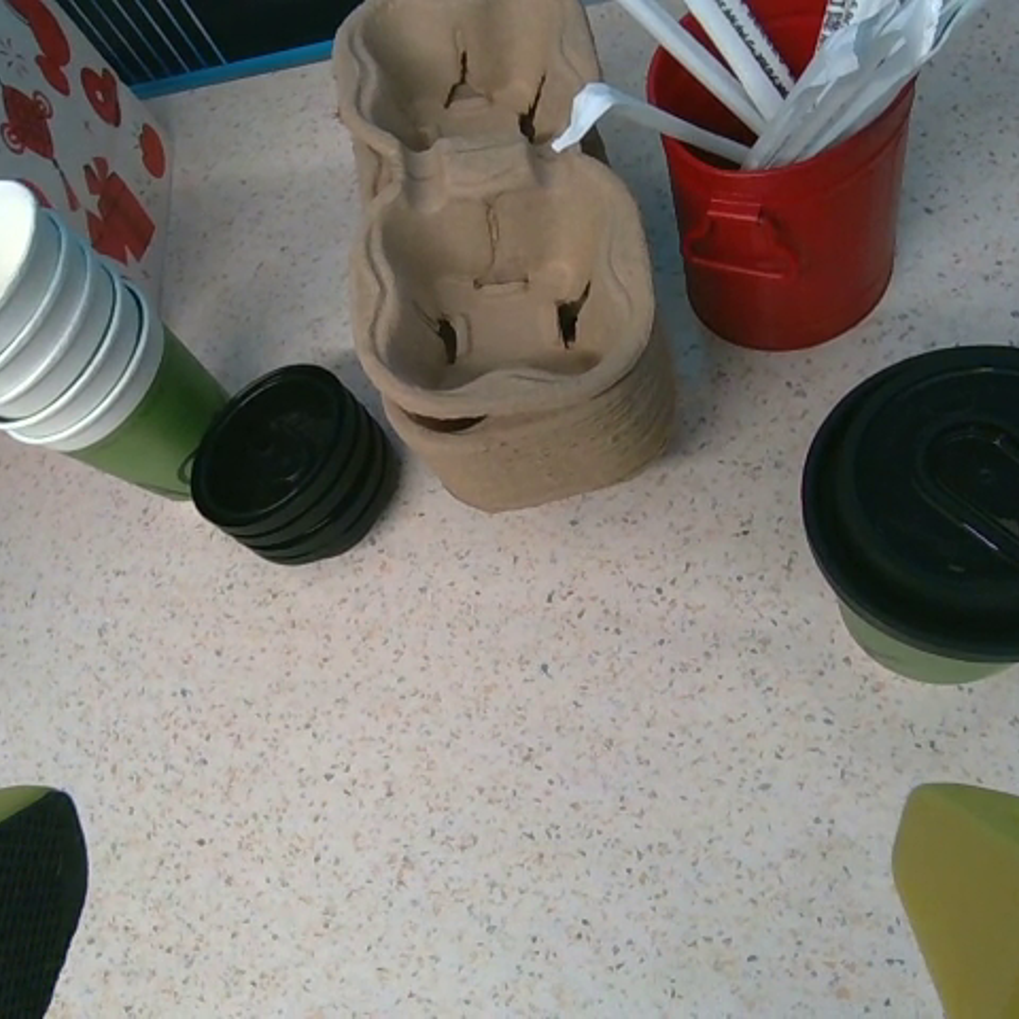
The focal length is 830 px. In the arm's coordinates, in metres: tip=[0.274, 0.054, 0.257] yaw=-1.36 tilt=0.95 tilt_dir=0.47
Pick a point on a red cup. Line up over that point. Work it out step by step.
Red cup: at (790, 245)
Spot straight below the gripper: (711, 884)
Error right in the image ≈ 0.065 m
Error up in the image ≈ 0.214 m
Image right, in the arm's axes = (cos(yaw), sin(yaw)) = (cos(-1.36), sin(-1.36)) = (0.209, -0.978)
Image up, in the arm's axes = (-sin(yaw), cos(yaw)) = (0.978, 0.209)
Move = error right × image right + error up × image up = 0.065 × (0.209, -0.978) + 0.214 × (0.978, 0.209) = (0.223, -0.019) m
Goal = tip + move = (0.274, 0.054) + (0.223, -0.019) = (0.497, 0.035) m
Length of the move = √(0.223² + (-0.019)²) = 0.224 m
Lined up before the move (within 0.02 m)? 0.224 ≥ 0.02, so no
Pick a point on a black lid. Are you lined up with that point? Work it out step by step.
Black lid: at (973, 482)
Spot straight below the gripper: (711, 884)
Error right in the image ≈ 0.091 m
Error up in the image ≈ 0.090 m
Image right, in the arm's axes = (cos(yaw), sin(yaw)) = (cos(-1.36), sin(-1.36)) = (0.209, -0.978)
Image up, in the arm's axes = (-sin(yaw), cos(yaw)) = (0.978, 0.209)
Move = error right × image right + error up × image up = 0.091 × (0.209, -0.978) + 0.090 × (0.978, 0.209) = (0.107, -0.070) m
Goal = tip + move = (0.274, 0.054) + (0.107, -0.070) = (0.381, -0.016) m
Length of the move = √(0.107² + (-0.070)²) = 0.128 m
Lined up (within 0.02 m)? 0.128 ≥ 0.02, so no
